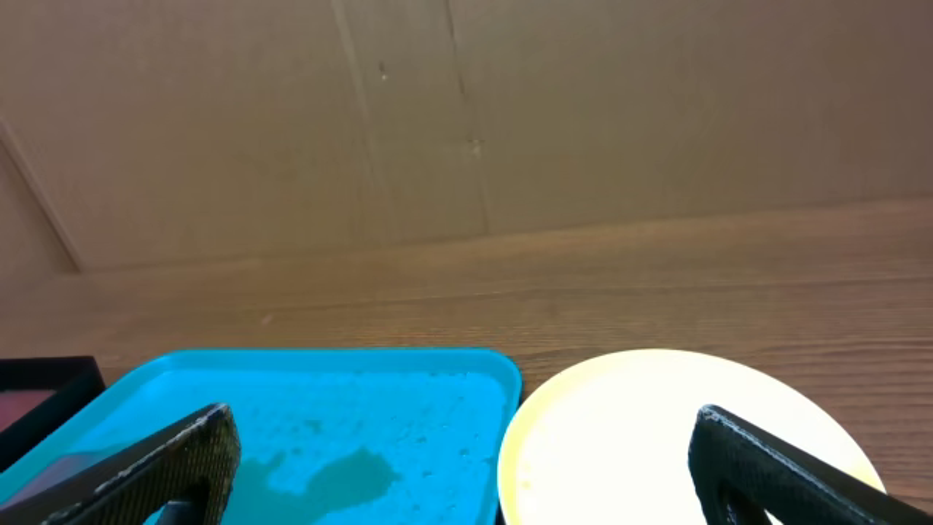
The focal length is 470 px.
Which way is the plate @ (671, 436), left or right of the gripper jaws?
Right, I think.

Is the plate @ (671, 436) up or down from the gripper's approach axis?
Move down.

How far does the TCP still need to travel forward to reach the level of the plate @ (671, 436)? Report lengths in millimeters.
About 146 mm, forward only.

